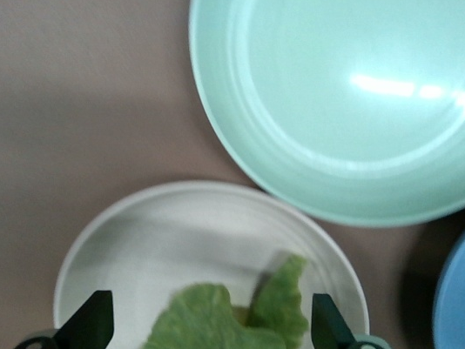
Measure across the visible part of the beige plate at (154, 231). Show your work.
True span ≈ 17.7 cm
Opposite edges: (53, 310), (334, 241)
Span in pixels = √((334 − 53)² + (310 − 241)²) = 289 px
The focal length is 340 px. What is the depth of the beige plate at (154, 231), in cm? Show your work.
Depth = focal length × true span / span in pixels = 340 × 17.7 / 289 = 20.8 cm
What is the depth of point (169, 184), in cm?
21.6
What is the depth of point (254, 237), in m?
0.211
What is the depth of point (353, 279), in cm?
19.5
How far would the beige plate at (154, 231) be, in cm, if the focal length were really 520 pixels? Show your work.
Depth = focal length × true span / span in pixels = 520 × 17.7 / 289 = 31.8 cm
